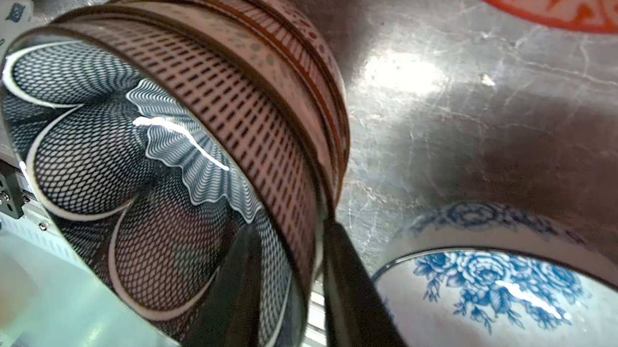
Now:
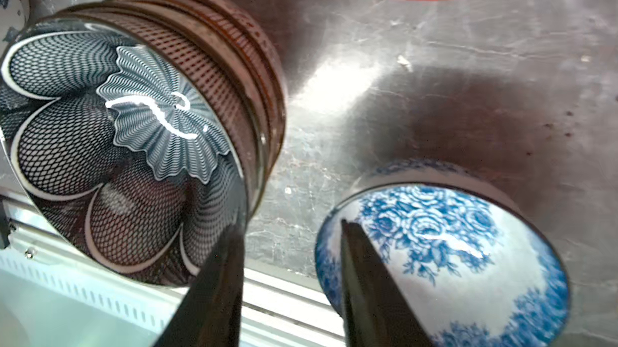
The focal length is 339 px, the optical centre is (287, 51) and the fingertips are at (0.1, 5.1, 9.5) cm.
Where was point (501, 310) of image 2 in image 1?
out of view
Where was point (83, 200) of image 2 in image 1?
[109, 221]
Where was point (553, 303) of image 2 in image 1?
out of view
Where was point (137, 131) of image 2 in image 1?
[173, 143]
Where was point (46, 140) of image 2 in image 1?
[67, 151]
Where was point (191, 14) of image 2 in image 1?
[239, 22]
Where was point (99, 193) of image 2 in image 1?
[128, 213]
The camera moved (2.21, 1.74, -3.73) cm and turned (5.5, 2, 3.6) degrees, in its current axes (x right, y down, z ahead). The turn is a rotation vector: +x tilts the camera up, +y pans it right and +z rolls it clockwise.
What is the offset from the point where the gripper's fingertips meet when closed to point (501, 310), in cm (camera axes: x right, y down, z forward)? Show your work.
Match in image 1: out of view, so can't triangulate
Depth by eye ≈ 18.8 cm
Right of the camera ≈ 11.9 cm
Down from the camera ≈ 13.5 cm
Offset = (right, down, depth) - fingertips = (11.9, 13.5, 18.8) - (0.1, 5.1, 9.5) = (11.8, 8.4, 9.3) cm
Would closing now pinch that exact spot? no
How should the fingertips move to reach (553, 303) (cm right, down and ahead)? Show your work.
Match in image 1: out of view, so can't triangulate
Depth by eye ≈ 16.1 cm
Right of the camera ≈ 12.7 cm
Down from the camera ≈ 11.2 cm
Offset = (right, down, depth) - fingertips = (12.7, 11.2, 16.1) - (0.1, 5.1, 9.5) = (12.6, 6.1, 6.6) cm
Would closing now pinch that exact spot? no
